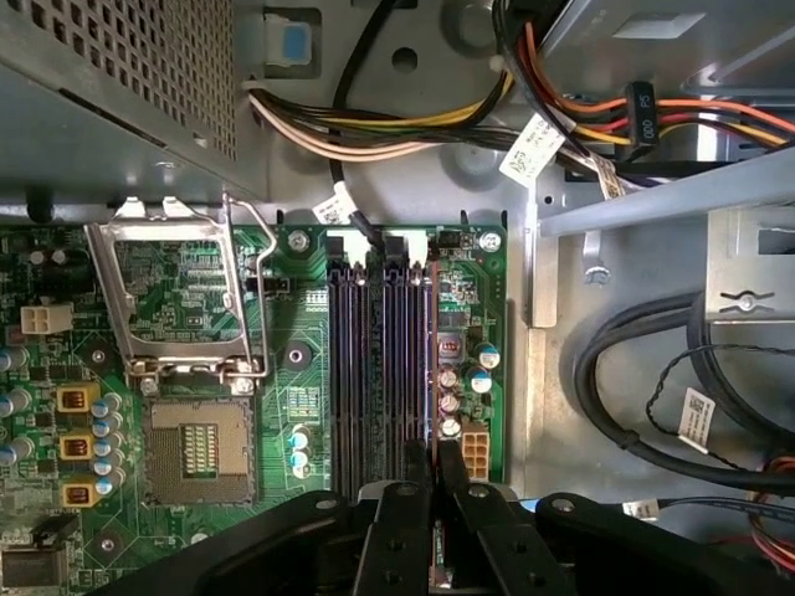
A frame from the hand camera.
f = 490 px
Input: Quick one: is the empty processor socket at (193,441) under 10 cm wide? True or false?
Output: true
